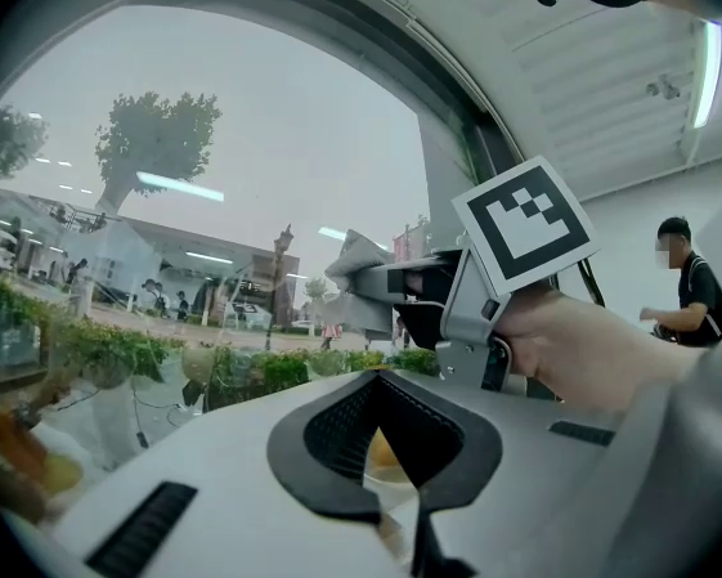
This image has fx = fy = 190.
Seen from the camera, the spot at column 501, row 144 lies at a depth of eighty centimetres.
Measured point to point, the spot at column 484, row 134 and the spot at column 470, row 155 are nineteen centimetres apart.
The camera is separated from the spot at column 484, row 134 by eighty-seven centimetres.
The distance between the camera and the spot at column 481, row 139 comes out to eighty-seven centimetres.
